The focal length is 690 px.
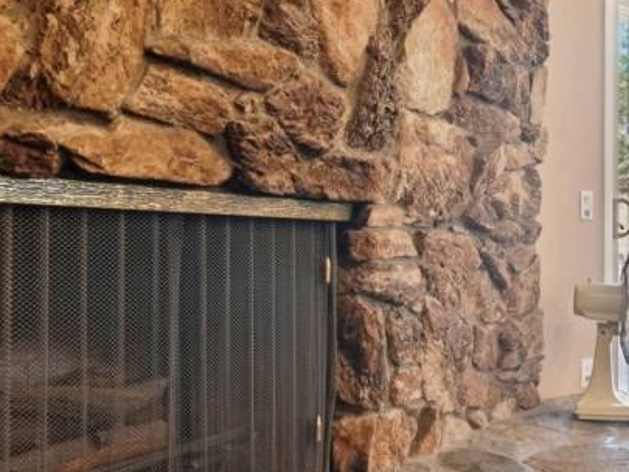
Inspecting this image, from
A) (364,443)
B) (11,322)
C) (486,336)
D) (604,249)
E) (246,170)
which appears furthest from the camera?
(604,249)

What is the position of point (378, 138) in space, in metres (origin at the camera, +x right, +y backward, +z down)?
(0.17, -1.77, -0.25)

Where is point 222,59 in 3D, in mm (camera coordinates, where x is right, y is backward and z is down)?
(-174, -1420, -347)

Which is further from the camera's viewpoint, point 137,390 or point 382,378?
point 382,378

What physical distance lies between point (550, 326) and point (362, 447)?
1099 millimetres

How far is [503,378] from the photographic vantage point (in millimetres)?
2258

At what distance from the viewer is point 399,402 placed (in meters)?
1.86

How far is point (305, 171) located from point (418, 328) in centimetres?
58

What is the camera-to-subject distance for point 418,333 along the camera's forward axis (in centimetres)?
190

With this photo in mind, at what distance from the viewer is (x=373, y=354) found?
179 centimetres

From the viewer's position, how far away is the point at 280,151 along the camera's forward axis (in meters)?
1.55

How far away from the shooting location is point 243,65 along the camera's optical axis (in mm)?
1453

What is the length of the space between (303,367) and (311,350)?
0.05 metres

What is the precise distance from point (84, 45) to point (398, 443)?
4.06 ft

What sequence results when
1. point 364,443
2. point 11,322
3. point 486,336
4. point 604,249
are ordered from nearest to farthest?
point 11,322, point 364,443, point 486,336, point 604,249

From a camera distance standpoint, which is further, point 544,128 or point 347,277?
point 544,128

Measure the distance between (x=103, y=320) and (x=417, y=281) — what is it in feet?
2.84

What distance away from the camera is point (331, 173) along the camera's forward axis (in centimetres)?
168

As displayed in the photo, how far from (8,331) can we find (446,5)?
143 cm

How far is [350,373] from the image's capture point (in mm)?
1811

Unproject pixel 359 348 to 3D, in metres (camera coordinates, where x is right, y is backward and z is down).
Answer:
(0.12, -1.79, 0.29)

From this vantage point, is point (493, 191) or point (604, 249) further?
point (604, 249)

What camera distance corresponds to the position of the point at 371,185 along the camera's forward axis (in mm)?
1760
